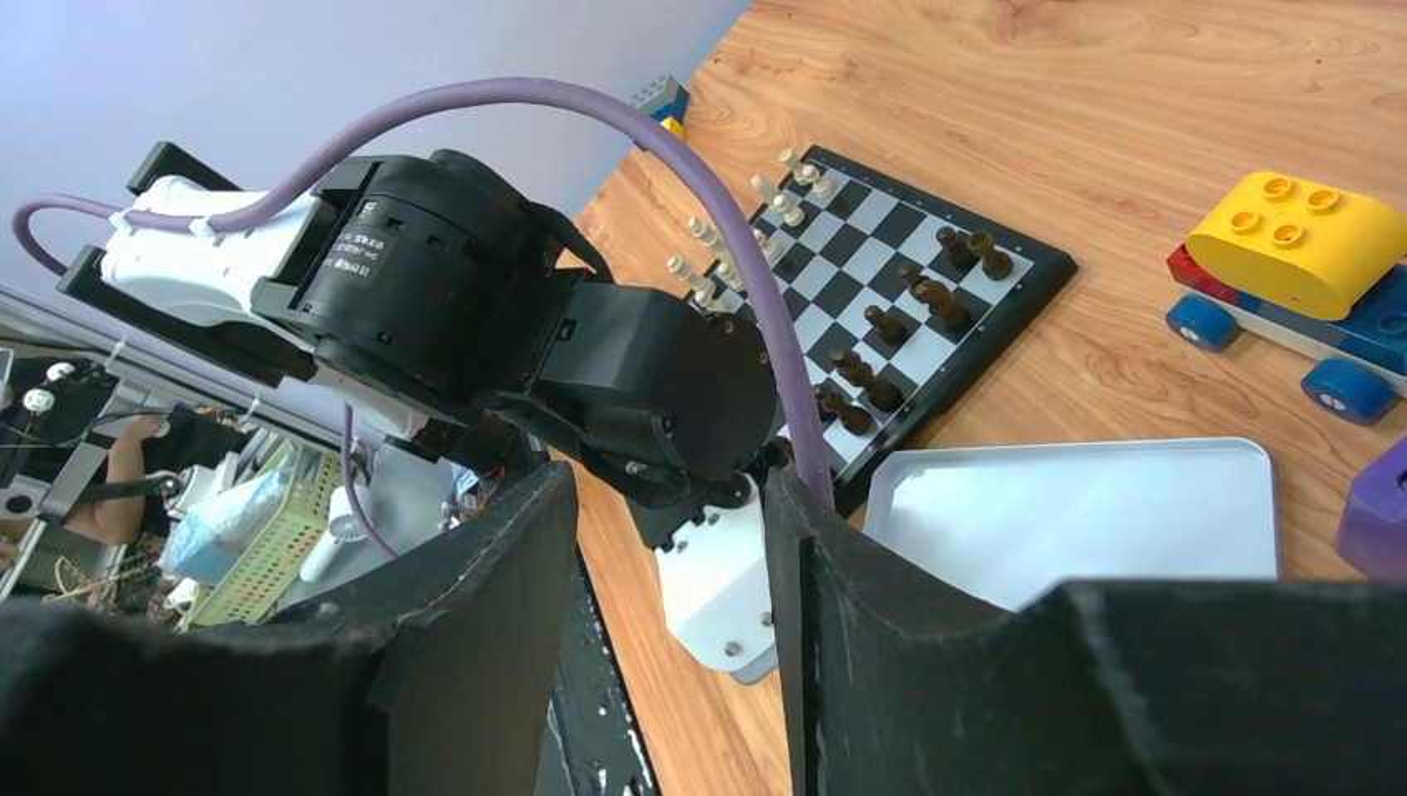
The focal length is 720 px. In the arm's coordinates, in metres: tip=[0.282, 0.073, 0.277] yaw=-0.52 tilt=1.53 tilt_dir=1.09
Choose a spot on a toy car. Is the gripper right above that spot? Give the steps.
Toy car: at (1286, 269)
Spot straight below the gripper: (1059, 711)
Gap right in the image ~ 0.141 m
Gap up in the image ~ 0.119 m
Image right, in the arm's axes = (cos(yaw), sin(yaw)) = (cos(-0.52), sin(-0.52)) = (0.868, -0.497)
Image up, in the arm's axes = (-sin(yaw), cos(yaw)) = (0.497, 0.868)
Move = gap right * image right + gap up * image up = 0.141 * (0.868, -0.497) + 0.119 * (0.497, 0.868) = (0.182, 0.033) m
Target = tip + move = (0.282, 0.073) + (0.182, 0.033) = (0.464, 0.106) m
Length of the move = sqrt(0.182**2 + 0.033**2) = 0.185 m
Lined up (within 0.02 m)? 0.185 >= 0.02, so no
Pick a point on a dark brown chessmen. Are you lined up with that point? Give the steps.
Dark brown chessmen: at (984, 247)
Spot straight below the gripper: (1059, 711)
Gap right in the image ~ 0.038 m, ignoring height (the point only appears left of the landing spot because of the viewpoint)
Gap up in the image ~ 0.243 m
Image right, in the arm's axes = (cos(yaw), sin(yaw)) = (cos(-0.52), sin(-0.52)) = (0.868, -0.497)
Image up, in the arm's axes = (-sin(yaw), cos(yaw)) = (0.497, 0.868)
Move = gap right * image right + gap up * image up = 0.038 * (0.868, -0.497) + 0.243 * (0.497, 0.868) = (0.154, 0.192) m
Target = tip + move = (0.282, 0.073) + (0.154, 0.192) = (0.436, 0.265) m
Length of the move = sqrt(0.154**2 + 0.192**2) = 0.246 m
Lined up (within 0.02 m)? 0.246 >= 0.02, so no
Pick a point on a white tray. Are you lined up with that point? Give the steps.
White tray: at (1022, 518)
Spot straight below the gripper: (1059, 711)
Gap right in the image ~ 0.007 m, ignoring height (the point only appears left of the landing spot because of the viewpoint)
Gap up in the image ~ 0.092 m
Image right, in the arm's axes = (cos(yaw), sin(yaw)) = (cos(-0.52), sin(-0.52)) = (0.868, -0.497)
Image up, in the arm's axes = (-sin(yaw), cos(yaw)) = (0.497, 0.868)
Move = gap right * image right + gap up * image up = 0.007 * (0.868, -0.497) + 0.092 * (0.497, 0.868) = (0.052, 0.076) m
Target = tip + move = (0.282, 0.073) + (0.052, 0.076) = (0.334, 0.149) m
Length of the move = sqrt(0.052**2 + 0.076**2) = 0.092 m
Lined up (within 0.02 m)? 0.092 >= 0.02, so no
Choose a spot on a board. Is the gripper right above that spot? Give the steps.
Board: at (866, 231)
Spot straight below the gripper: (1059, 711)
Gap right in the image ~ -0.037 m
Gap up in the image ~ 0.330 m
Image right, in the arm's axes = (cos(yaw), sin(yaw)) = (cos(-0.52), sin(-0.52)) = (0.868, -0.497)
Image up, in the arm's axes = (-sin(yaw), cos(yaw)) = (0.497, 0.868)
Move = gap right * image right + gap up * image up = -0.037 * (0.868, -0.497) + 0.330 * (0.497, 0.868) = (0.132, 0.305) m
Target = tip + move = (0.282, 0.073) + (0.132, 0.305) = (0.414, 0.378) m
Length of the move = sqrt(0.132**2 + 0.305**2) = 0.332 m
Lined up (within 0.02 m)? 0.332 >= 0.02, so no
